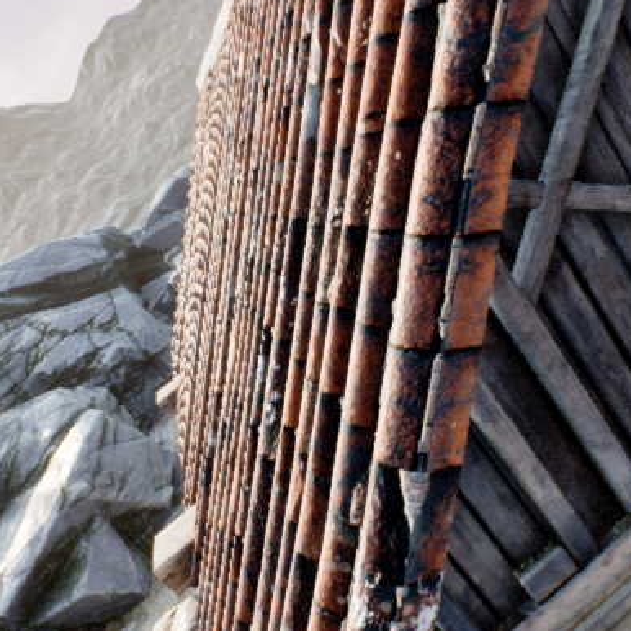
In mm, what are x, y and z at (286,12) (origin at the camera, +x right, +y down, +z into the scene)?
(-131, -1300, 2164)

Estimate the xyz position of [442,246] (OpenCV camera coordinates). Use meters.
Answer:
(0.21, -0.12, 0.93)

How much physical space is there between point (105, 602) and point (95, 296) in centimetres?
1183

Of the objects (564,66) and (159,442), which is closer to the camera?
(564,66)

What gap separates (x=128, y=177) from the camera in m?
62.4

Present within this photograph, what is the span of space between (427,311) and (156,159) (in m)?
70.9

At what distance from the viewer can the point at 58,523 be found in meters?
8.79

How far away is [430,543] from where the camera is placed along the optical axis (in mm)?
1011

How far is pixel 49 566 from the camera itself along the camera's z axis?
8625 millimetres

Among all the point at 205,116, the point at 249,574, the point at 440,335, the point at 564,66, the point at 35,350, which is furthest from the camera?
the point at 35,350

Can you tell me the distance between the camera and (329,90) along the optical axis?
1.56 m

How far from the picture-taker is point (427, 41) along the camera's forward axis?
3.39ft

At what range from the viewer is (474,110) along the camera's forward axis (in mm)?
889

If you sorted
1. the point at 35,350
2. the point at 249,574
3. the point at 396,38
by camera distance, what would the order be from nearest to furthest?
the point at 396,38
the point at 249,574
the point at 35,350

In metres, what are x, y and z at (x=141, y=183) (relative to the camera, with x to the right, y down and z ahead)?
(-21.34, -16.07, 60.67)

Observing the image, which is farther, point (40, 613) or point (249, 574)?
point (40, 613)

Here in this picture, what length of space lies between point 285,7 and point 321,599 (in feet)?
7.59

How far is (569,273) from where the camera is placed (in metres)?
1.79

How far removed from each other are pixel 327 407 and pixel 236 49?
3421 millimetres

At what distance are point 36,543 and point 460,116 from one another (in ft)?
33.4

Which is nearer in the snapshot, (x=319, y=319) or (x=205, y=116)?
(x=319, y=319)

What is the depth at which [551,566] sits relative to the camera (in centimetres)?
196

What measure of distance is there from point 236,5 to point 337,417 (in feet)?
12.5
